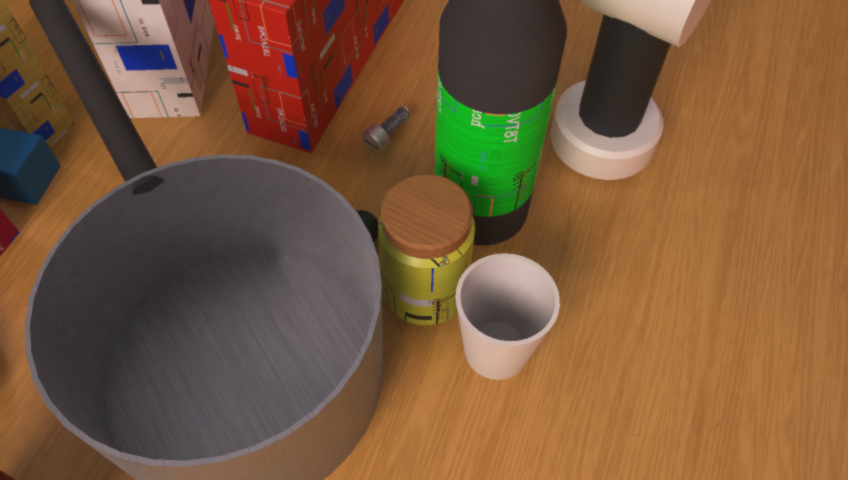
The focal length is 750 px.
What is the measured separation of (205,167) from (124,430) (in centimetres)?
18.3

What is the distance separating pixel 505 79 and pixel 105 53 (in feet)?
1.108

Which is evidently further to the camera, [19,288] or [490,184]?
[19,288]

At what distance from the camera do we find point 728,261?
0.578 meters

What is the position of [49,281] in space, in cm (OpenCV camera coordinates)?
(-22.0, 2.4, 44.3)

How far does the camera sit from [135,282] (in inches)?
20.87

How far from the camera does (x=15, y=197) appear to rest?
23.49 inches

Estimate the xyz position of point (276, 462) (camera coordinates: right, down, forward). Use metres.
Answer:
(-0.080, 0.121, 0.410)

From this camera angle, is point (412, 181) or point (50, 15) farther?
point (50, 15)

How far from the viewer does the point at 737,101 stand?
2.190 ft

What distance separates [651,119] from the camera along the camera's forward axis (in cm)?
60.9

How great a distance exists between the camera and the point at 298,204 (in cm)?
50.9

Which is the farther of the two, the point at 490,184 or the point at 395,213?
the point at 490,184

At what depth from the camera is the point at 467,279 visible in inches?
19.03

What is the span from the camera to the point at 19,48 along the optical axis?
56.3 centimetres

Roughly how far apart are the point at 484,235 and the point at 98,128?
0.280 meters

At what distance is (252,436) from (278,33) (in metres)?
0.275
